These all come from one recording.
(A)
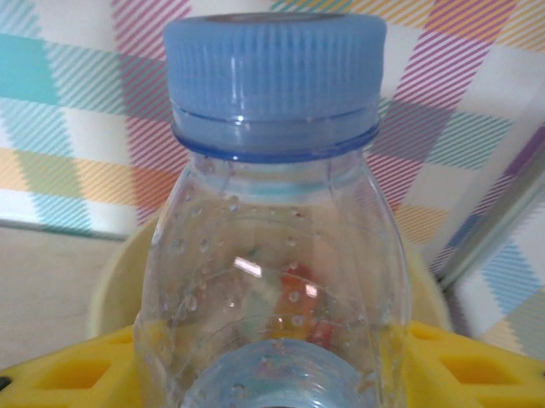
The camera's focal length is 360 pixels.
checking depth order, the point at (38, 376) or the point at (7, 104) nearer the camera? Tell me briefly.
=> The nearer one is the point at (38, 376).
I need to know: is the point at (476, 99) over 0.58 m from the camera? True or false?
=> false
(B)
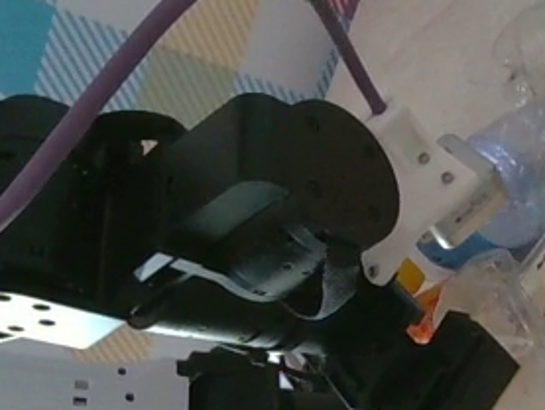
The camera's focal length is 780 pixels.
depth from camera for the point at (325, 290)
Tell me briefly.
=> 0.303 m.
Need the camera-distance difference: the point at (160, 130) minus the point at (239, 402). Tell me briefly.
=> Looks like -0.184 m.
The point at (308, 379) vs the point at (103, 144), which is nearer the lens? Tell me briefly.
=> I'd say the point at (103, 144).
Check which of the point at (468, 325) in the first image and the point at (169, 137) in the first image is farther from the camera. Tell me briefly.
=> The point at (468, 325) in the first image is further.
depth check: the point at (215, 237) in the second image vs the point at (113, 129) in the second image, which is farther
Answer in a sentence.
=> The point at (113, 129) in the second image is the more distant one.
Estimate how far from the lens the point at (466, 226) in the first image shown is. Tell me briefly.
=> It's about 0.631 m away.
